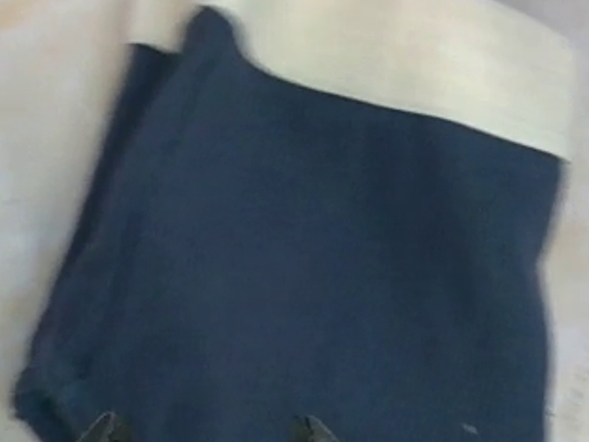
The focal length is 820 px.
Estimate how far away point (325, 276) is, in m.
0.236
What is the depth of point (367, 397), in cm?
23.6
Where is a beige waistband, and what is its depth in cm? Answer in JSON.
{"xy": [403, 44], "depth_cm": 24.2}
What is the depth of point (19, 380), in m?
0.215
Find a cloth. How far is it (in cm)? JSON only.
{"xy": [297, 276], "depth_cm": 23.4}
